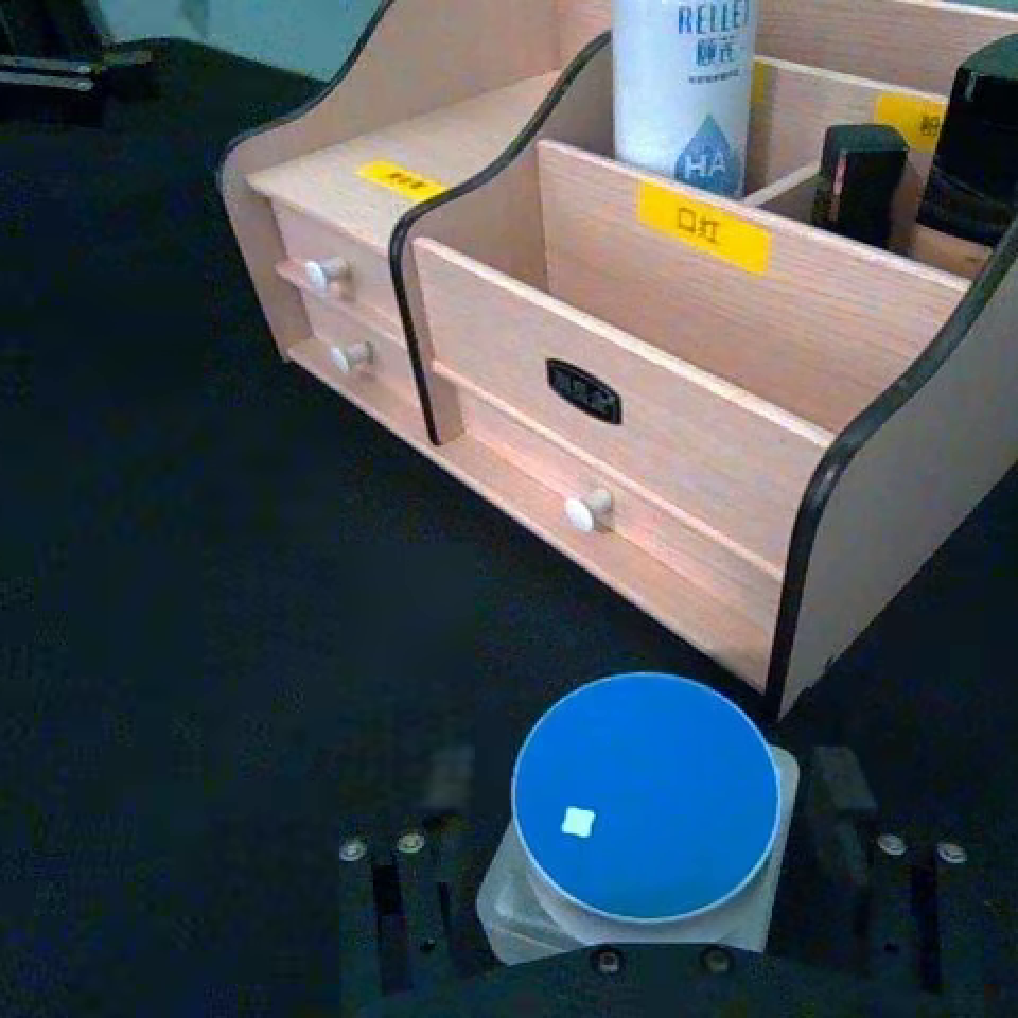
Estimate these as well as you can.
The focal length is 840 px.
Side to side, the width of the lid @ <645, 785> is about 5.2cm.
